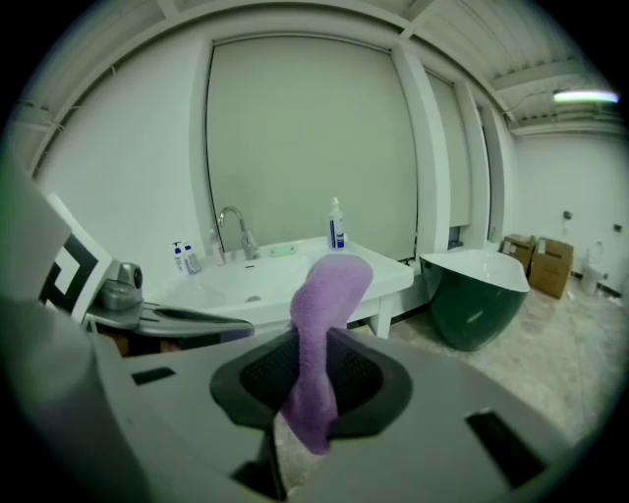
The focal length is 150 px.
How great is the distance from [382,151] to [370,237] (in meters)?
0.66

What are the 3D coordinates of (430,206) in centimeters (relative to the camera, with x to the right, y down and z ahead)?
(92.8, -37.8, 100.1)

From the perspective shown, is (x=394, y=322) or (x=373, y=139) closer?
(x=373, y=139)

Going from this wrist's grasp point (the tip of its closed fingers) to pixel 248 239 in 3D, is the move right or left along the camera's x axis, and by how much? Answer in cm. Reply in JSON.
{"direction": "left", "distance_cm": 30.2}

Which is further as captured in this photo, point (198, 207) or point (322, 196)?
point (322, 196)

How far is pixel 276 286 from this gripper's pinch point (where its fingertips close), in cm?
57.4

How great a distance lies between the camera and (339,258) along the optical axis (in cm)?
11.7

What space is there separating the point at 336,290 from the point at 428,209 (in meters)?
1.35

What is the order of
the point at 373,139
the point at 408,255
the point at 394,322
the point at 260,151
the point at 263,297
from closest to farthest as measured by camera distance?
the point at 263,297, the point at 260,151, the point at 373,139, the point at 394,322, the point at 408,255

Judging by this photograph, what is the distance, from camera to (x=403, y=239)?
1.18m

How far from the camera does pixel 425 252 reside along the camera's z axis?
114.4 cm

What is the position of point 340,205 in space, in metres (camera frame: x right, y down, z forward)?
(0.164, -0.323, 0.976)

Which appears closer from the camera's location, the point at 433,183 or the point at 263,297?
the point at 263,297

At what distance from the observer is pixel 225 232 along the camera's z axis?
84.4 cm

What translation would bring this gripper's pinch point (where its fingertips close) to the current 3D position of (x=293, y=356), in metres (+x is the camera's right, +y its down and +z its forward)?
(-0.008, 0.016, -0.019)

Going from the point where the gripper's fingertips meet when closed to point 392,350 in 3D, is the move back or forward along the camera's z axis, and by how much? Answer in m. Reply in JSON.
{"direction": "back", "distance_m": 0.043}

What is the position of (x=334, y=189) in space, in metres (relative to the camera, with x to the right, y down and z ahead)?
(0.121, -0.426, 0.933)

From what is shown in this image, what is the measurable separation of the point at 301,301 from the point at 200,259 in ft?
2.64

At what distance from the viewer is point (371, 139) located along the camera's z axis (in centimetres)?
88.2

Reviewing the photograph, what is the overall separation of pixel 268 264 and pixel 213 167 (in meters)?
0.71

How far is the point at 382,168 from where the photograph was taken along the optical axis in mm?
963

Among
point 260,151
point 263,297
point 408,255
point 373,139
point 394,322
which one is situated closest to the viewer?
point 263,297

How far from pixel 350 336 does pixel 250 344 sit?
2.39 inches

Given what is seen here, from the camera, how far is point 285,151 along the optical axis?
0.80 metres

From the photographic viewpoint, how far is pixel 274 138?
2.492 ft

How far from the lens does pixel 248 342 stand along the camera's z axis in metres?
0.07

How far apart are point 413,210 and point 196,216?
1545 mm
